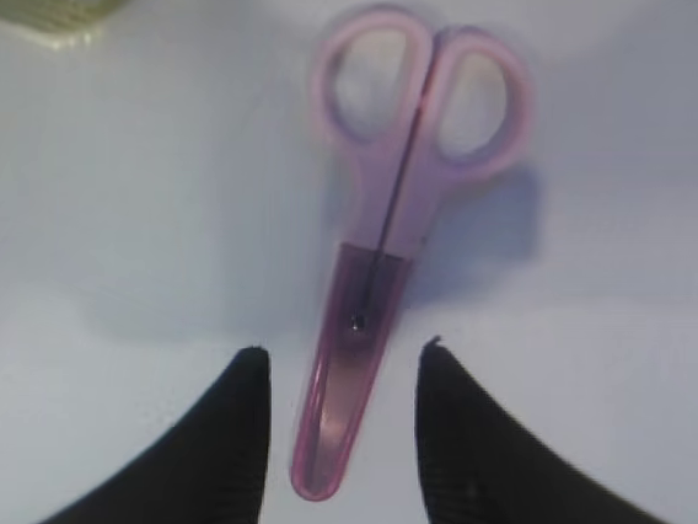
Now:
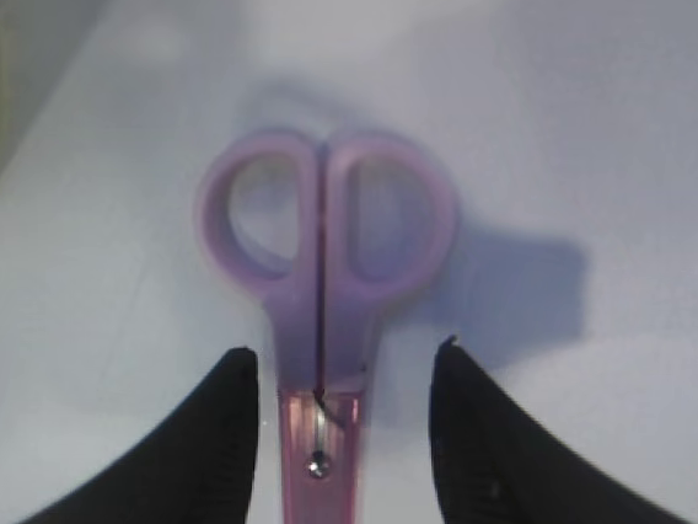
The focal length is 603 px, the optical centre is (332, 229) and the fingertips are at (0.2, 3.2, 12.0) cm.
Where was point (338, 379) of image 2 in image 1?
[399, 242]
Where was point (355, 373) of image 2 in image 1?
[415, 241]
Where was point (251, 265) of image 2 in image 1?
[346, 128]
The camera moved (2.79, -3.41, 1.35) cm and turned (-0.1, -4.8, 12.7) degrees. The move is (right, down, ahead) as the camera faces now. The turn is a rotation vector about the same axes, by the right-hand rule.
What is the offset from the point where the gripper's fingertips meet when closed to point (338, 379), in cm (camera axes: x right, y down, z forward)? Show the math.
Same point in image 1: (399, 242)
Lens distortion: small
Without the rotation = (399, 242) rotated by (0.1, 4.8, -12.7) degrees = (451, 220)
Disparity in y = 220 - 379 = -159 px
Pixels from centre = 220 - 229 = -9 px
Depth = (focal length * move down - pixels from centre * move ahead) / disparity = (603 * (-3.41) - (-9) * 1.35) / (-159) = (-2056.23 - (-12.15)) / (-159) = -2044.08 / (-159) = 12.9 cm
Right of the camera = (x - centre x) * depth / focal length = (338 - 332) * 12.9 / 603 = 0.1 cm
Down from the camera = (y - centre y) * depth / focal length = (379 - 229) * 12.9 / 603 = 3.2 cm
From the fingertips = (right, down, depth) - fingertips = (0.1, 3.2, 12.9) - (0.2, 3.2, 12.0) = (-0.1, 0.0, 0.9) cm
If I closed now, would that point be between the fingertips? maybe
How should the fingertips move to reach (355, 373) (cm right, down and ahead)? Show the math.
Same point in image 1: (415, 241)
Lens distortion: small
Without the rotation = (415, 241) rotated by (0.1, 4.8, -12.7) degrees = (467, 216)
Disparity in y = 216 - 373 = -157 px
Pixels from centre = 216 - 229 = -13 px
Depth = (focal length * move down - pixels from centre * move ahead) / disparity = (603 * (-3.41) - (-13) * 1.35) / (-157) = (-2056.23 - (-17.55)) / (-157) = -2038.68 / (-157) = 13.0 cm
Right of the camera = (x - centre x) * depth / focal length = (355 - 332) * 13.0 / 603 = 0.5 cm
Down from the camera = (y - centre y) * depth / focal length = (373 - 229) * 13.0 / 603 = 3.1 cm
From the fingertips = (right, down, depth) - fingertips = (0.5, 3.1, 13.0) - (0.2, 3.2, 12.0) = (0.3, -0.1, 1.0) cm
If I closed now, would that point be between the fingertips? maybe
